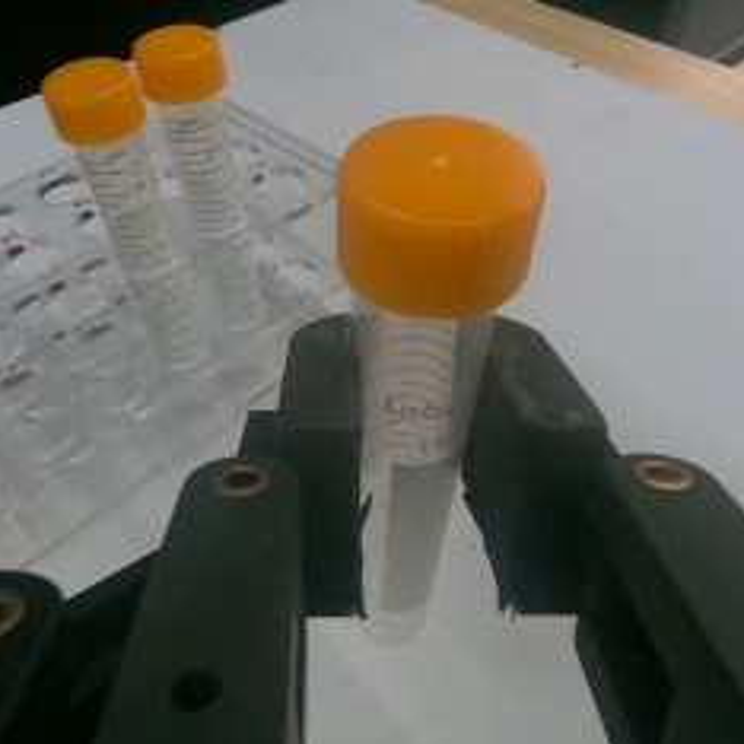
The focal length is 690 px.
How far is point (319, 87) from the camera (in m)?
0.40
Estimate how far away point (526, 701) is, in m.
0.18
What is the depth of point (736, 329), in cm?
26.3
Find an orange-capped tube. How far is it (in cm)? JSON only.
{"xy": [440, 176], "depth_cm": 5.9}
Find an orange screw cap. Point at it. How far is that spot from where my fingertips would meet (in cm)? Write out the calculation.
Where the fingertips would meet: at (416, 421), depth ≈ 11.2 cm
Orange screw cap: at (176, 52), depth ≈ 16.0 cm
Ahead = object depth − fingertip depth = 16.0 − 11.2 = 4.8 cm
Right of the fingertips ≈ -5.2 cm
Down from the fingertips ≈ -8.3 cm
Distance = √(ahead² + right² + down²) = √(4.8² + (-5.2)² + (-8.3)²) = 10.9 cm
